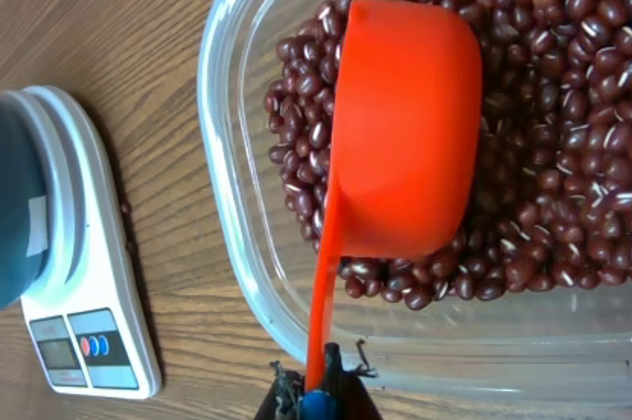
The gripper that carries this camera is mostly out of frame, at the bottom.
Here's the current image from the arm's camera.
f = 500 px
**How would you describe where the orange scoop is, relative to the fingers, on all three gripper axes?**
right by 16 millimeters, up by 54 millimeters, forward by 32 millimeters

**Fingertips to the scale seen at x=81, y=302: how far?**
around 284 millimeters

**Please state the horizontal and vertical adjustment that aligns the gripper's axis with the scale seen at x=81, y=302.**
left by 167 millimeters, down by 114 millimeters

